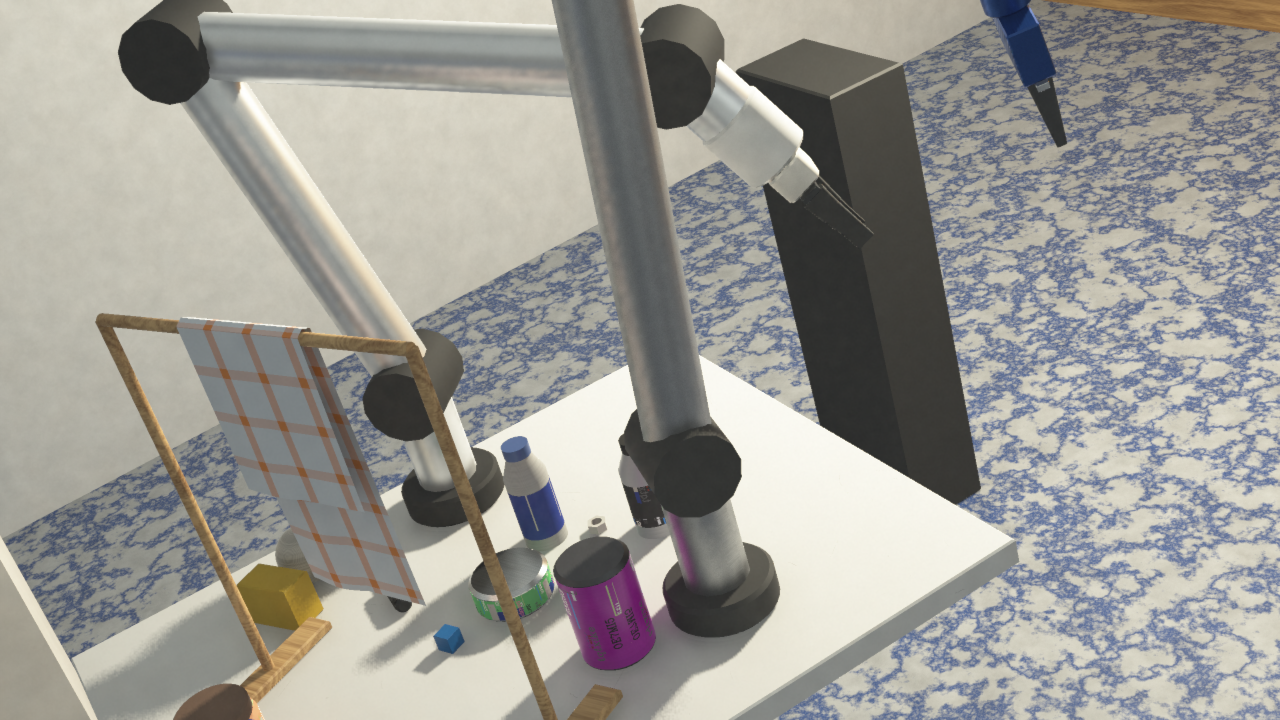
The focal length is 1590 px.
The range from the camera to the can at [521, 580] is 5.3 feet.
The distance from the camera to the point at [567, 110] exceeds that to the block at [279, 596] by 9.5 feet.
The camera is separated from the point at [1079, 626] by 9.0 feet.
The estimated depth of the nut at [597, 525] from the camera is 5.6 feet.
